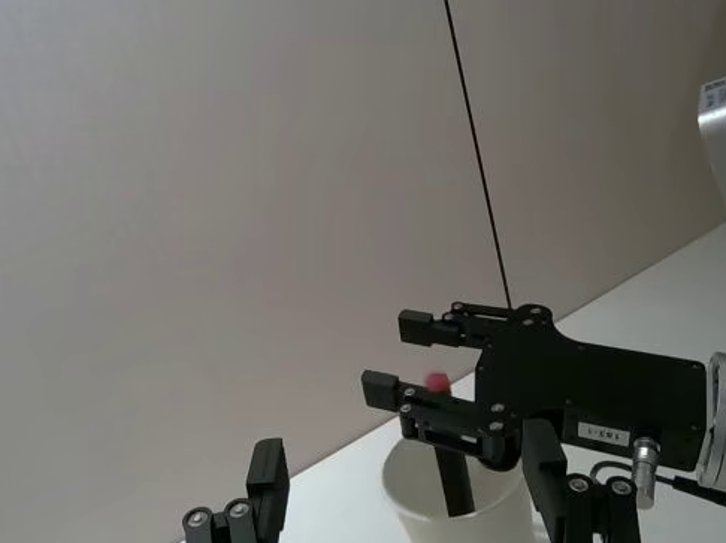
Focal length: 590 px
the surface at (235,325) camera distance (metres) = 0.47
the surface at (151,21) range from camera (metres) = 0.40
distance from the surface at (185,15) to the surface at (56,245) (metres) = 0.18
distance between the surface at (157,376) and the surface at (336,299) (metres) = 0.15
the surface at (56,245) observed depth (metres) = 0.40
